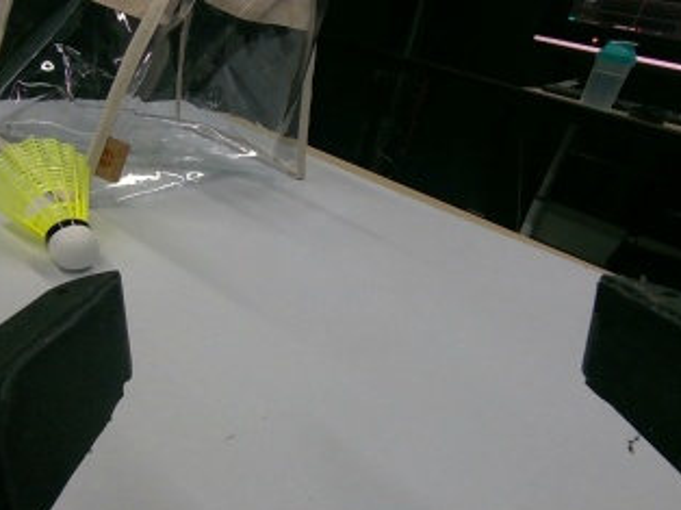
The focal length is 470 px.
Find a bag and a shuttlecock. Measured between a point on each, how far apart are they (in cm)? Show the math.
Bag: at (165, 81), depth ≈ 40.5 cm
Shuttlecock: at (37, 172), depth ≈ 28.4 cm
Offset in the image plane ≈ 10.9 cm
Depth offset = 40.5 - 28.4 = 12.1 cm
Total distance = √(offset in the image plane² + depth offset²) = √(10.9² + 12.1²) = 16.3 cm
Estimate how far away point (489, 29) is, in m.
1.536
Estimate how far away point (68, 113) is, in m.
0.431
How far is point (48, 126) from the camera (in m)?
0.428
